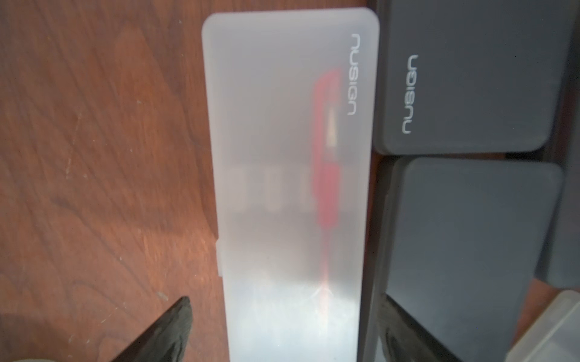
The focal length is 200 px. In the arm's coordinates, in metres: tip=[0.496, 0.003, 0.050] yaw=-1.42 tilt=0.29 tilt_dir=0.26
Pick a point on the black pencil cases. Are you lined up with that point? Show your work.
Black pencil cases: at (464, 77)
Going straight down, the gripper lands at: (286, 284)
Offset right in the image ≈ 0.073 m
Offset up in the image ≈ 0.092 m
Image right, in the arm's axes = (cos(yaw), sin(yaw)) = (cos(-1.42), sin(-1.42)) = (0.150, -0.989)
Image up, in the arm's axes = (-sin(yaw), cos(yaw)) = (0.989, 0.150)
Move = offset right * image right + offset up * image up = 0.073 * (0.150, -0.989) + 0.092 * (0.989, 0.150) = (0.102, -0.058) m
Target = tip + move = (0.496, 0.003) + (0.102, -0.058) = (0.598, -0.055) m
Length of the move = sqrt(0.102^2 + (-0.058)^2) = 0.117 m
Lined up (within 0.02 m)? 0.117 >= 0.02, so no
